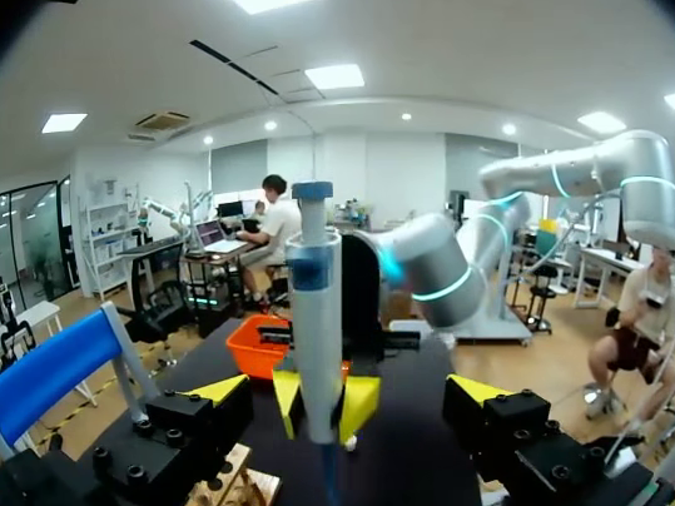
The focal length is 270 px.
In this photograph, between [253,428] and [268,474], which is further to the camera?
[253,428]

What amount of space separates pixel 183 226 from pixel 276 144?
357.5cm

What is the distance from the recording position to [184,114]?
3.128 meters

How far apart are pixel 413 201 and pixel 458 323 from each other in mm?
5010

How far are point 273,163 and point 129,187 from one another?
3096mm

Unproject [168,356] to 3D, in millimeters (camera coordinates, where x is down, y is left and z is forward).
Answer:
(685, 1197, 1485)

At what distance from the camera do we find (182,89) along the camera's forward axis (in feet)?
7.574

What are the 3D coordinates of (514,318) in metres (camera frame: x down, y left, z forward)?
(0.580, -1.669, 2.055)

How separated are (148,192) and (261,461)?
5.501 m

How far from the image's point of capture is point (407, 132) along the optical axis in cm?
482.0

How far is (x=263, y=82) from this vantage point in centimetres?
266.7

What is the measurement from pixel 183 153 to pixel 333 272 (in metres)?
6.502

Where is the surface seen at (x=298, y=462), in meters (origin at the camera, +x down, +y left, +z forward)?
(0.328, 0.065, 0.320)

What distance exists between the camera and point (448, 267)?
341 millimetres

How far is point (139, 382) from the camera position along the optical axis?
0.935 ft

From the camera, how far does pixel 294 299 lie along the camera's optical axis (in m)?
0.115

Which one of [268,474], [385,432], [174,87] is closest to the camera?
[268,474]

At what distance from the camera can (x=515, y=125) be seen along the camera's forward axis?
10.970 feet

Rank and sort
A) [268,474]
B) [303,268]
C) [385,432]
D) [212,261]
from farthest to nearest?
[212,261] → [385,432] → [268,474] → [303,268]

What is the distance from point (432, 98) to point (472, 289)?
12.271 feet

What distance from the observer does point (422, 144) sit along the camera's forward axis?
481.9cm

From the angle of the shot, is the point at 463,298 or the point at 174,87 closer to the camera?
the point at 463,298

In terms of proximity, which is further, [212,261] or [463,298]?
[212,261]
